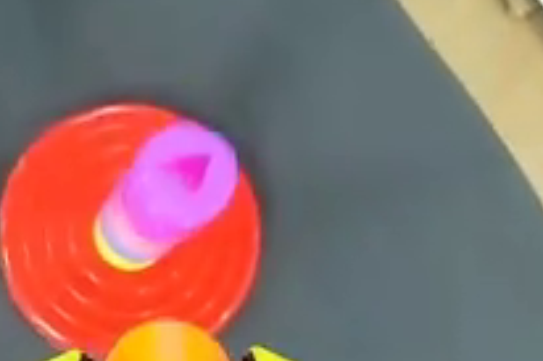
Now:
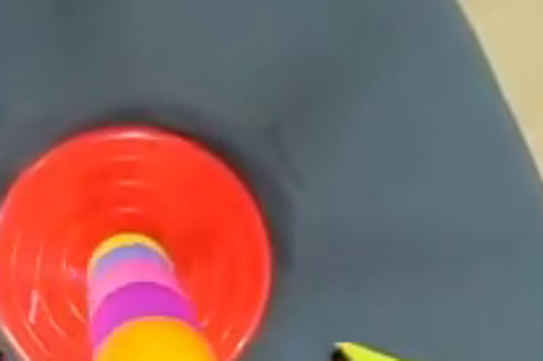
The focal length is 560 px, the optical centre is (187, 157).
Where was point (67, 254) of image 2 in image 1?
[72, 224]
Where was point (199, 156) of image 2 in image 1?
[180, 123]
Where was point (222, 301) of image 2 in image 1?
[222, 249]
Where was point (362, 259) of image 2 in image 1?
[341, 205]
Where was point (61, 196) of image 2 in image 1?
[63, 170]
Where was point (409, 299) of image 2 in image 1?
[392, 237]
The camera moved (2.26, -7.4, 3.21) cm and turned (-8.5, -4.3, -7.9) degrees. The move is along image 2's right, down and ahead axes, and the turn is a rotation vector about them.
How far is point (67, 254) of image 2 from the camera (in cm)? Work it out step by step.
Same point in image 1: (72, 224)
Lens distortion: small
Without the rotation = (72, 224) rotated by (8.5, 4.3, 7.9) degrees = (113, 127)
Disparity in y = 127 - 254 = -127 px
Pixels from centre = 127 - 157 = -30 px
Depth = (focal length * move down - pixels from centre * move ahead) / disparity = (560 * (-7.4) - (-30) * 3.21) / (-127) = (-4144 - (-96.3)) / (-127) = -4047.7 / (-127) = 31.9 cm
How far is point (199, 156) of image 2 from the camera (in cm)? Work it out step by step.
Same point in image 1: (180, 123)
Lens distortion: small
Without the rotation = (180, 123) rotated by (8.5, 4.3, 7.9) degrees = (233, 41)
Disparity in y = 41 - 156 = -115 px
Pixels from centre = 41 - 157 = -116 px
Depth = (focal length * move down - pixels from centre * move ahead) / disparity = (560 * (-7.4) - (-116) * 3.21) / (-115) = (-4144 - (-372.36)) / (-115) = -3771.64 / (-115) = 32.8 cm
